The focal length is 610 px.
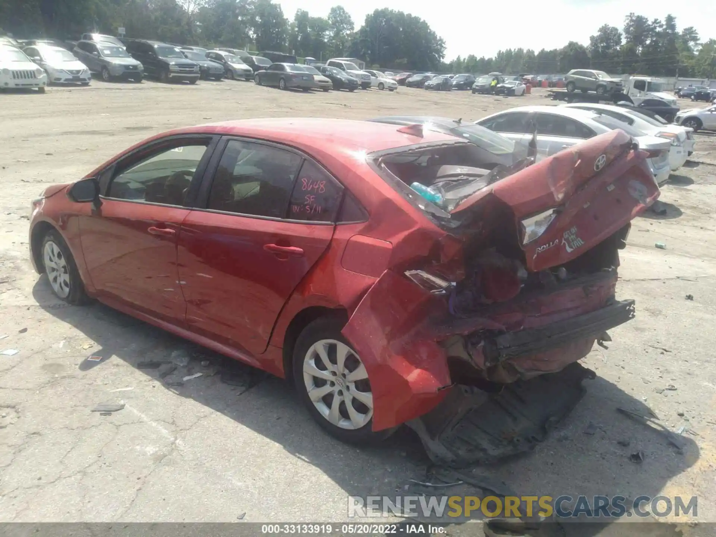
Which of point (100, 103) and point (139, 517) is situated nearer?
point (139, 517)

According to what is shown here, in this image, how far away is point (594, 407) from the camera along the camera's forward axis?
4047mm

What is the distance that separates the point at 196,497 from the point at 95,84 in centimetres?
2831

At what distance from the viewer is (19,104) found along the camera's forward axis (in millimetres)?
19188

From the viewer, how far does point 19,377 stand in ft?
14.0

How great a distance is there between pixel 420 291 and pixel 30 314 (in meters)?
3.79

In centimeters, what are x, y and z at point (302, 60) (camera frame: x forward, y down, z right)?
(6631, -2254, -599)

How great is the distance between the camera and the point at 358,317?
10.3 feet

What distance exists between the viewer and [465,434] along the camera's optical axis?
11.3 feet

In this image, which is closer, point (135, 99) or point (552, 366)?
point (552, 366)

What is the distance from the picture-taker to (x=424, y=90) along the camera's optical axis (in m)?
51.5

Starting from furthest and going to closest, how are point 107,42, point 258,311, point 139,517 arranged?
point 107,42 → point 258,311 → point 139,517

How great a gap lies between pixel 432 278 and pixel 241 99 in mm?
24750

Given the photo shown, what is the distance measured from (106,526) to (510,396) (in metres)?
2.37

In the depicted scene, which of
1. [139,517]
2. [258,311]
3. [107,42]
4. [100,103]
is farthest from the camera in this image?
[107,42]

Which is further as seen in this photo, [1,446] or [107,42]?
[107,42]

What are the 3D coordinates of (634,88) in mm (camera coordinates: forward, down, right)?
(34562, -10171, 15578)

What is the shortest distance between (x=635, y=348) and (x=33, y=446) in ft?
14.3

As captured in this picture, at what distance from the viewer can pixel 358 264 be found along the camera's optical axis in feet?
10.7

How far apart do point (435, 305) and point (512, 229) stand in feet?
1.92

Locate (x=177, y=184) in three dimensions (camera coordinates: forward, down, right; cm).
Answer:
(442, -61, -130)

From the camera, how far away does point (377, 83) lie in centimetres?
4591

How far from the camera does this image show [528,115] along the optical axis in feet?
36.6
